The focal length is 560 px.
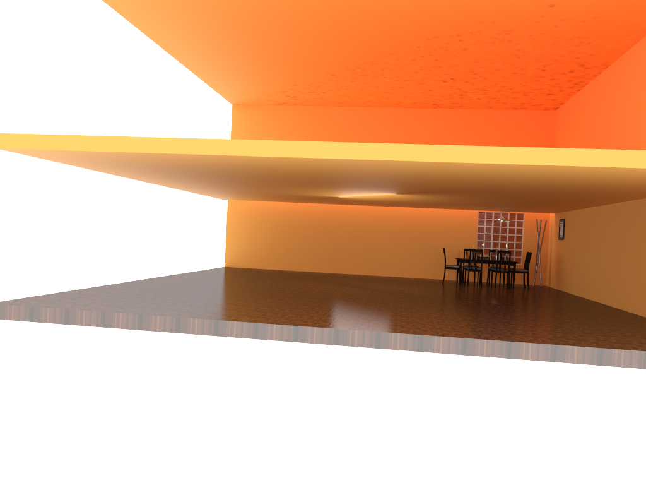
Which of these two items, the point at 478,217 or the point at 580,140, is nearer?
the point at 580,140

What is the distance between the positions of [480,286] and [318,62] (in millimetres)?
5857

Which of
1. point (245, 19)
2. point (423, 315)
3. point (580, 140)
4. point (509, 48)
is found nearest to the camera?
point (423, 315)

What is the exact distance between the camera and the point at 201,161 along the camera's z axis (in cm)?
648

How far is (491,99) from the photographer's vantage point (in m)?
12.6

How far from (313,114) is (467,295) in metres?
6.59

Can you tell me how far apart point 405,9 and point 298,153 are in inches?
141

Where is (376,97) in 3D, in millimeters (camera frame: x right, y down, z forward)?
(1236, -3358, 12977)

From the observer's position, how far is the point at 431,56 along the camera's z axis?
32.5 feet

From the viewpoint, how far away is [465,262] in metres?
12.3

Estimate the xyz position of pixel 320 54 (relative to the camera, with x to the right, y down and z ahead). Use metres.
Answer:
(-0.04, -3.39, 10.10)

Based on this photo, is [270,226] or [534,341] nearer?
[534,341]

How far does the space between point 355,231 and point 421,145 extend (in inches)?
336

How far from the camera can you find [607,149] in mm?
5292

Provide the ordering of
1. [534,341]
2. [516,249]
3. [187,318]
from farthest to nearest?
[516,249] → [187,318] → [534,341]

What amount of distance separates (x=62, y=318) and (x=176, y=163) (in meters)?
2.19

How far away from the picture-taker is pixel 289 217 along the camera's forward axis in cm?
1426

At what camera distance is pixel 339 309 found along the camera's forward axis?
7.14 meters

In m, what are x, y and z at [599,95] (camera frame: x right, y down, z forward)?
(5.13, -2.73, 10.40)

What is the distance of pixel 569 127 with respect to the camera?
12.1 m

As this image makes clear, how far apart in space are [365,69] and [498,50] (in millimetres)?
2546

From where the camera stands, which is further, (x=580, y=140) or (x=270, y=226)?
(x=270, y=226)

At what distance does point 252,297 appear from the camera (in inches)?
317
